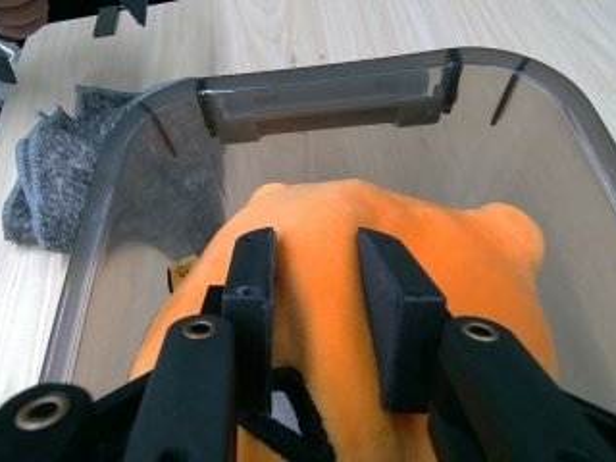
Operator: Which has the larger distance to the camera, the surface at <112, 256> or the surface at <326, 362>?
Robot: the surface at <112, 256>
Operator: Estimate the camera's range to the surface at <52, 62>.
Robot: 14.7 inches
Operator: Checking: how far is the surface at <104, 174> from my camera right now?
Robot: 5.7 inches
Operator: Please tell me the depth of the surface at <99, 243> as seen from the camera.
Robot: 5.3 inches
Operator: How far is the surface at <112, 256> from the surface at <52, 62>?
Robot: 13.3 inches
